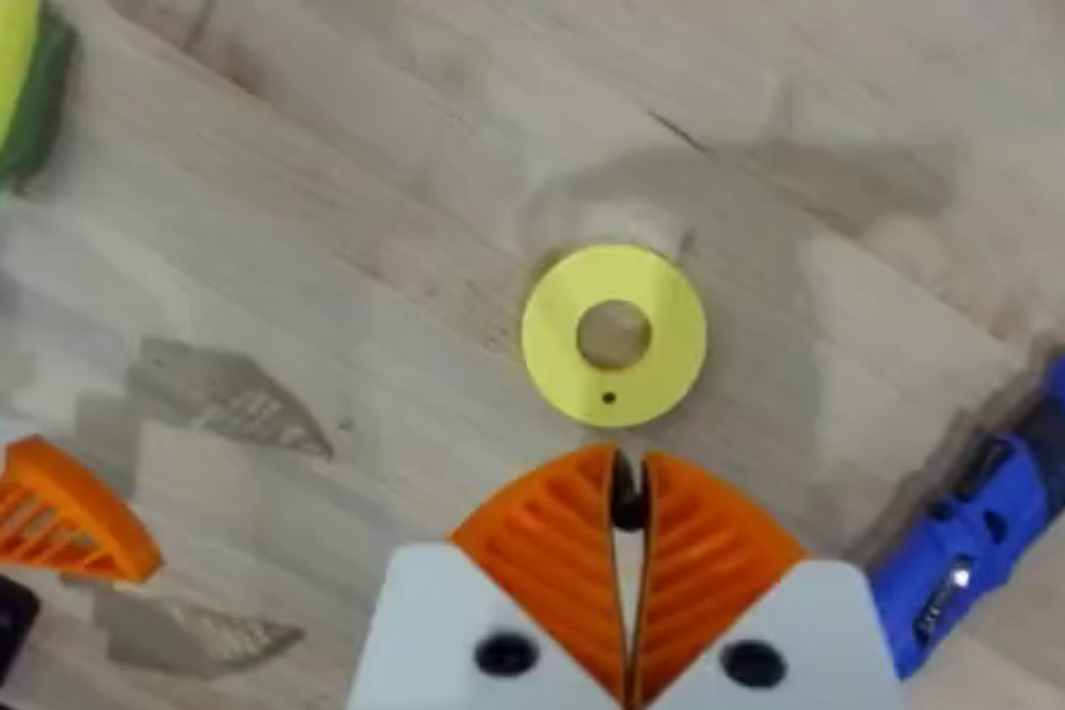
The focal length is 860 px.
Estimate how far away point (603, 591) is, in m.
0.16
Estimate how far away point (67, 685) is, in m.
0.47
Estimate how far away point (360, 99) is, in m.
0.40
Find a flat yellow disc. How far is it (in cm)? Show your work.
Pixel: (612, 335)
Edge pixels: (523, 336), (704, 336)
Apparent size = 704 - 523 = 181 px
True size ≈ 8.7 cm
Depth = focal length × true size / apparent size = 860 × 8.7 / 181 = 41.3 cm
